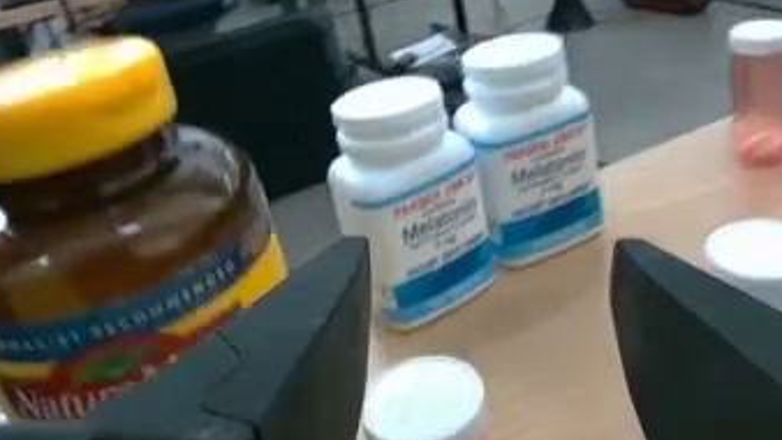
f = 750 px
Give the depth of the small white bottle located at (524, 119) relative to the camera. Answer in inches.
11.2 inches
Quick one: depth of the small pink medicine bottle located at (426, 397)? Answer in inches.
5.8 inches
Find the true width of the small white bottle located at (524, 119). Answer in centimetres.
4.8 centimetres
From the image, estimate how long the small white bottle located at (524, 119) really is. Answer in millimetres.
89 millimetres
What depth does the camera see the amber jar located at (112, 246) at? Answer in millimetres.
151 millimetres
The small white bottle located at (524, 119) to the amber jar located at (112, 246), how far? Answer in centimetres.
16.9 centimetres
